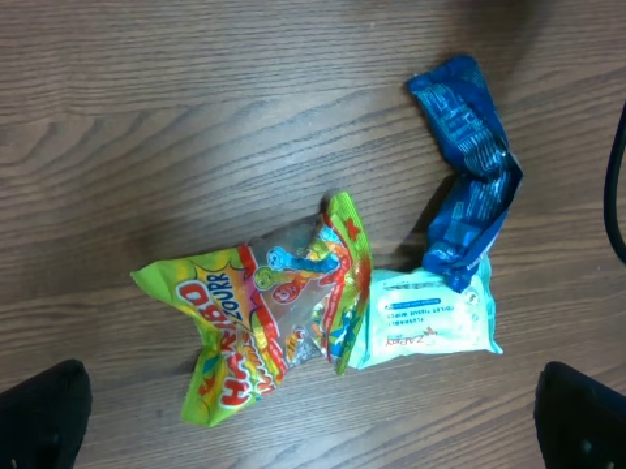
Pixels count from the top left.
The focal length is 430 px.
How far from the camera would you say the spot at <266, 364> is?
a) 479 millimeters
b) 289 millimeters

b

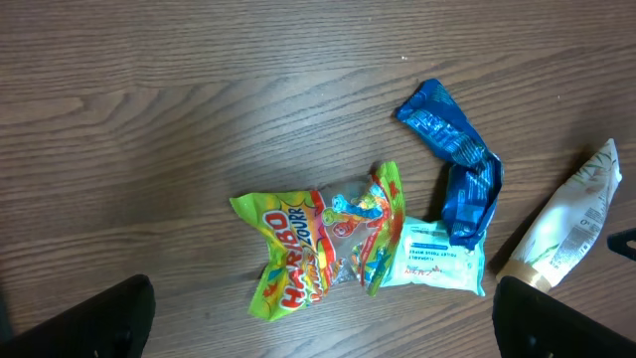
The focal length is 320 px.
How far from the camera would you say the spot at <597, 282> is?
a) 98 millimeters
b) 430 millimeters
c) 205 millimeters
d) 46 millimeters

b

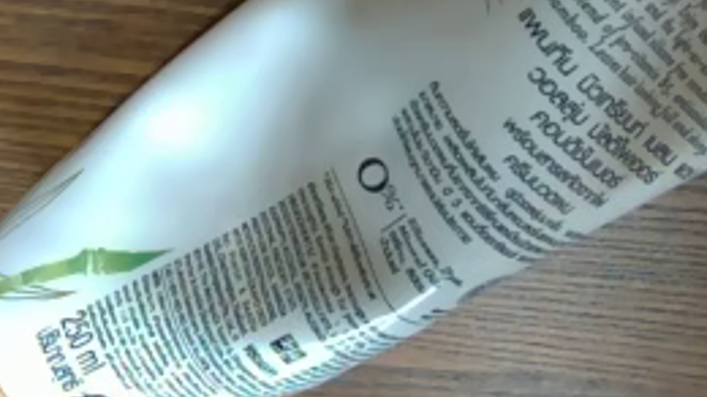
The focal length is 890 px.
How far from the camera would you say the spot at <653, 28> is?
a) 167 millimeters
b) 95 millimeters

b

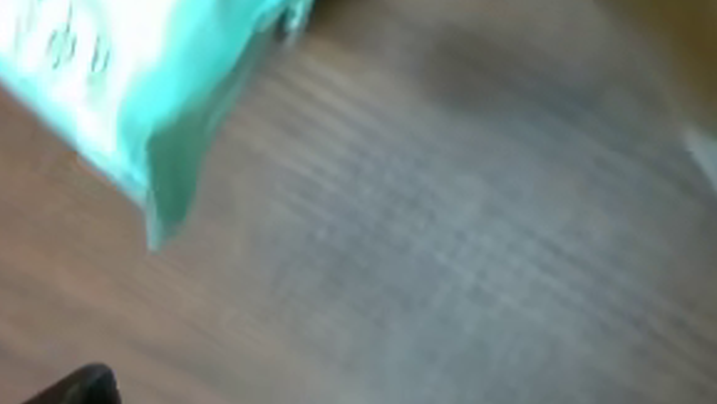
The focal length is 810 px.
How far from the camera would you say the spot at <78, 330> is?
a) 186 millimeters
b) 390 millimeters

a

